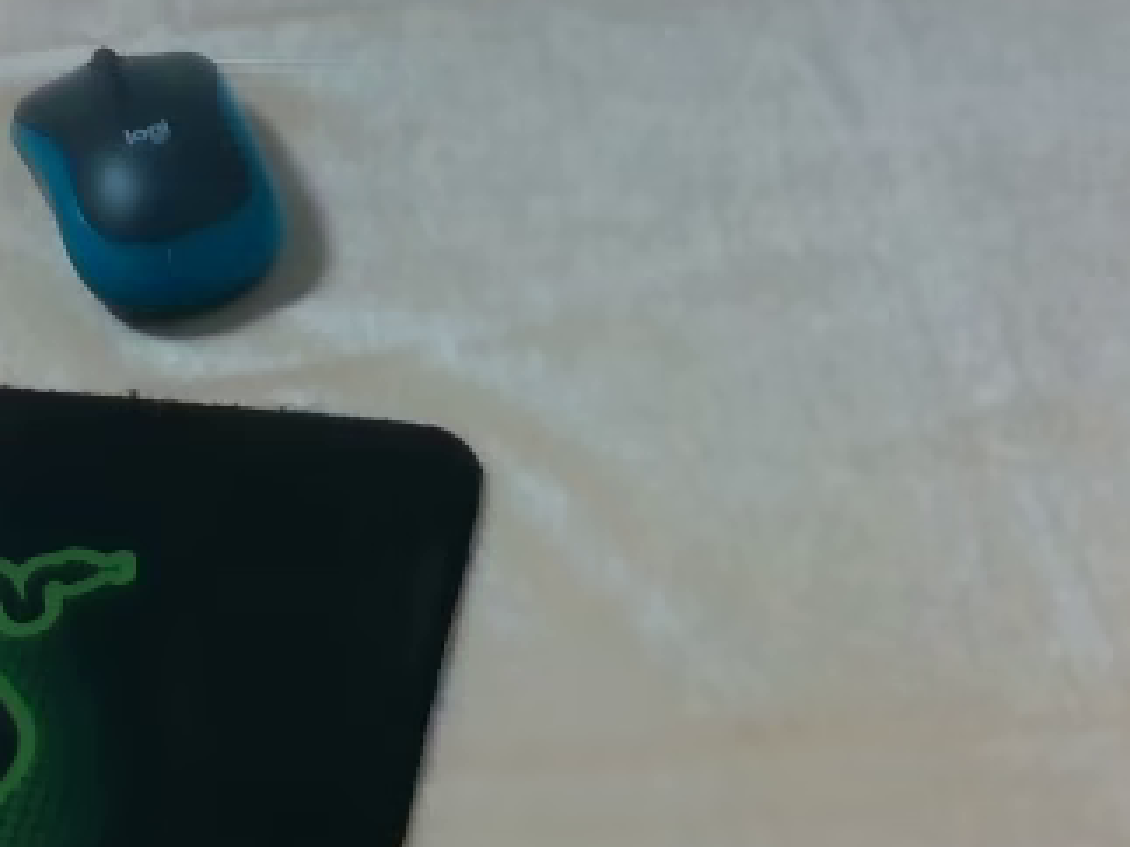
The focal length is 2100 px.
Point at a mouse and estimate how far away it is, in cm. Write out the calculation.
Position in the image: (141, 148)
Endpoints: (62, 225), (254, 132)
Size in pixels = √((254 − 62)² + (225 − 132)²) = 213 px
Actual size ≈ 5.4 cm
Depth = focal length × actual size ÷ size in pixels = 2100 × 5.4 ÷ 213 = 53.2 cm
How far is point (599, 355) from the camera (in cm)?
51.1
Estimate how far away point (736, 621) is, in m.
0.457
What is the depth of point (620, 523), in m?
0.476
